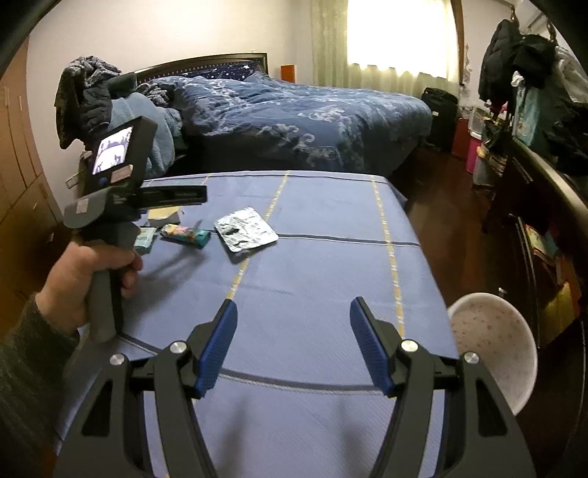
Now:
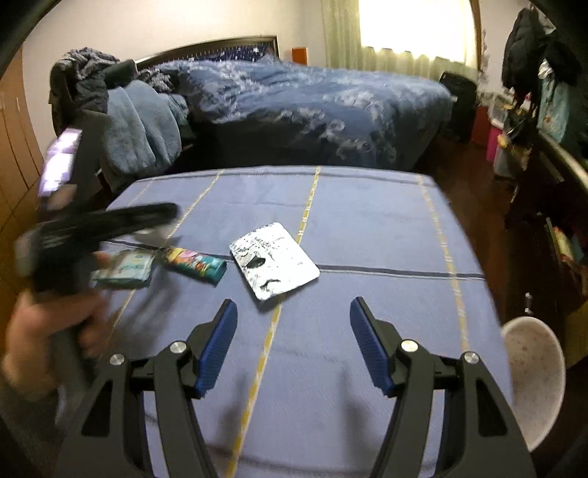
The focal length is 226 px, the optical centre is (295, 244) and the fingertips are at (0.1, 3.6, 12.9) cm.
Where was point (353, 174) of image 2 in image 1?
[315, 175]
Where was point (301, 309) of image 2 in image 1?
[263, 261]
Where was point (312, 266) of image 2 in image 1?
[274, 233]
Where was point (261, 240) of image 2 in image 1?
[237, 218]
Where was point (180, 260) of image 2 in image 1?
[176, 232]
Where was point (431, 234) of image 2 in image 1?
[375, 215]
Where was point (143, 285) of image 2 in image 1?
[145, 252]
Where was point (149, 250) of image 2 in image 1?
[150, 228]
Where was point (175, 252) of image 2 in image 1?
[172, 227]
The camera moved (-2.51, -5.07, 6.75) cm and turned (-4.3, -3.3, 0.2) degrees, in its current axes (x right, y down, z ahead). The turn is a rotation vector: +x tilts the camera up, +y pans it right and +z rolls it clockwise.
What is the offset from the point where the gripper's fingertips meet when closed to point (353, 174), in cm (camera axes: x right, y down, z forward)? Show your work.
Match in image 1: (315, 175)
Lens distortion: too large to triangulate
Depth: about 30.9 cm
Right of the camera: about 8.4 cm
Down from the camera: about -10.1 cm
Offset = (right, down, depth) - fingertips = (8.4, -10.1, 30.9) - (0.1, 3.6, 12.9) = (8.3, -13.7, 18.0) cm
Between the fingers? no
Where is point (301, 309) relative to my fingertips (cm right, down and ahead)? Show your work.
Match in image 1: (263, 261)
Lens distortion: small
With the camera's turn undone = (263, 261) rotated by (4.3, 3.3, -0.2) degrees = (276, 244)
Parallax in y = 244 - 309 = -65 px
Pixels from centre = 244 - 244 = 0 px
Depth = (focal length * move down - pixels from centre * move ahead) / parallax = (226 * (-5.07) - 0 * 6.75) / (-65) = (-1145.82 - 0) / (-65) = -1145.82 / (-65) = 17.6 cm
Right of the camera = (x - centre x) * depth / focal length = (301 - 295) * 17.6 / 226 = 0.5 cm
Down from the camera = (y - centre y) * depth / focal length = (309 - 244) * 17.6 / 226 = 5.1 cm
Offset = (right, down, depth) - fingertips = (0.5, 5.1, 17.6) - (0.1, 3.6, 12.9) = (0.4, 1.5, 4.7) cm
Between the fingers? no
